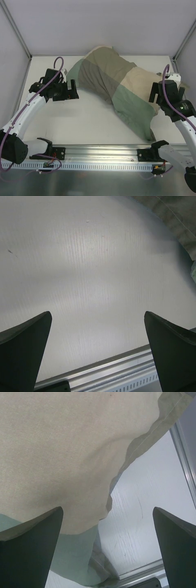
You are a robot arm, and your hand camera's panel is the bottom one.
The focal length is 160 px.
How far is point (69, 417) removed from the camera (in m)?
0.18

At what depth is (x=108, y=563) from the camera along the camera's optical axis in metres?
0.36

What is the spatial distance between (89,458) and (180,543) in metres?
0.14

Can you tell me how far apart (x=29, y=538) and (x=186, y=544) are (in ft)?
0.29

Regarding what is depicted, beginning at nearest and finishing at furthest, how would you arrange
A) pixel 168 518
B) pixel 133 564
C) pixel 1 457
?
pixel 168 518 → pixel 1 457 → pixel 133 564

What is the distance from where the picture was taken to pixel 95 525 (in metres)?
0.25

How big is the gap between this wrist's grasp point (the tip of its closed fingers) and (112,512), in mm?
239

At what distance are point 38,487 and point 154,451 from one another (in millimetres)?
321

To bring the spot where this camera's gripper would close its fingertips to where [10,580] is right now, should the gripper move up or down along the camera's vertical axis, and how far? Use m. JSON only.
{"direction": "down", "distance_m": 0.023}

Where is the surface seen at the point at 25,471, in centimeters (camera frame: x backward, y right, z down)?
(-18.0, -7.9, -2.1)

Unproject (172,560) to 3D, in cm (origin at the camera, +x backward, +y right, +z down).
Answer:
(-10.2, 5.0, 4.7)

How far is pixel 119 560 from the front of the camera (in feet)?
1.23

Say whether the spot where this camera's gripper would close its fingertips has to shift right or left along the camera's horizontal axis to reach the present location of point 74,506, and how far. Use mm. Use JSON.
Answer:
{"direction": "left", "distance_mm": 37}

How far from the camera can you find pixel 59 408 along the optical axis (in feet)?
0.57

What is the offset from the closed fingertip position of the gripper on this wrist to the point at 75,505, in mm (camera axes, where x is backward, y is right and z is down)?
(-52, -37, 0)

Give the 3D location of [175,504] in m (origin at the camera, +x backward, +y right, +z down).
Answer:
(-0.395, 0.198, 0.036)

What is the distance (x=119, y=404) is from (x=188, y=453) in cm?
31.2

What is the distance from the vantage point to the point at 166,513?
120 mm

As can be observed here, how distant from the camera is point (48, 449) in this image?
0.18 meters

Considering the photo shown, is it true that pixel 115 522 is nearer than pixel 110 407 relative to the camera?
No

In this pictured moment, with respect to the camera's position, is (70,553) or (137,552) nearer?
(70,553)

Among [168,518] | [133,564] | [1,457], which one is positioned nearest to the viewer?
[168,518]

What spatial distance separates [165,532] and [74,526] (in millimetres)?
123

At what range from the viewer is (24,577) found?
87mm

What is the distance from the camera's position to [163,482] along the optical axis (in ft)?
1.30

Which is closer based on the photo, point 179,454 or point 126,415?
point 126,415

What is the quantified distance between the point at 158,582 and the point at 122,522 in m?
0.17
